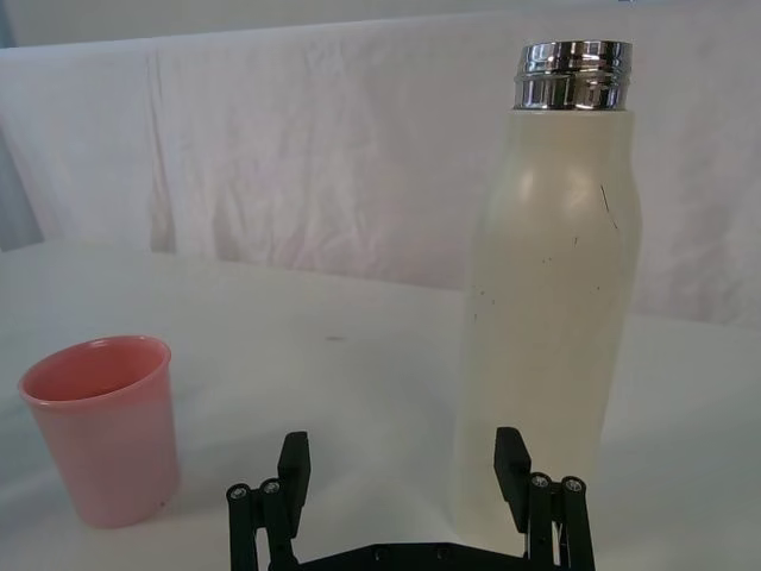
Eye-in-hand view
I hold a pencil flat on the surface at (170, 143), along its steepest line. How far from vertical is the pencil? about 1°
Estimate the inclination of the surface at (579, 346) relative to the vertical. about 0°
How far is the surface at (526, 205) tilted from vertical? about 22°
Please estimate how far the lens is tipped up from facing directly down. about 69°
